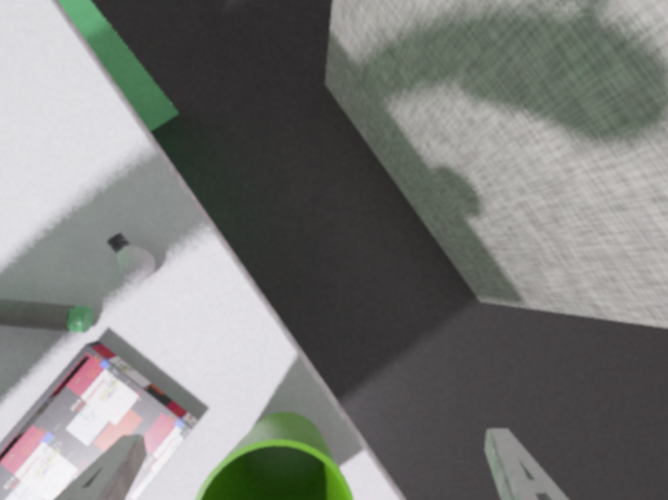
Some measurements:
Q1. Is the cup at pixel 275,495 less than 60 centimetres from the camera?
Options: No | Yes
A1. Yes

Q2. Where along the depth axis is the tray at pixel 63,447, counting from the camera?
Options: 37.3 centimetres | 24.0 centimetres
A2. 37.3 centimetres

Q3. Is the bulb at pixel 132,258 more than 20 centimetres from where the picture was taken?
Options: No | Yes
A3. Yes

Q4. How far away does the marker at pixel 17,313 sit from the point where this was shot?
Options: 36.1 centimetres | 22.3 centimetres
A4. 36.1 centimetres

Q5. Please estimate how far the cup at pixel 275,495 lies from the spot at pixel 634,2.
Options: 81.4 centimetres | 44.0 centimetres
A5. 44.0 centimetres

Q6. Depth of the spot at pixel 94,404 from the viewer?
Options: 18.4 centimetres | 37.5 centimetres | 53.5 centimetres | 26.3 centimetres
A6. 37.5 centimetres

Q7. Tell which is farther away: the spot at pixel 435,98 or the spot at pixel 215,171.
Options: the spot at pixel 435,98 | the spot at pixel 215,171
A7. the spot at pixel 215,171

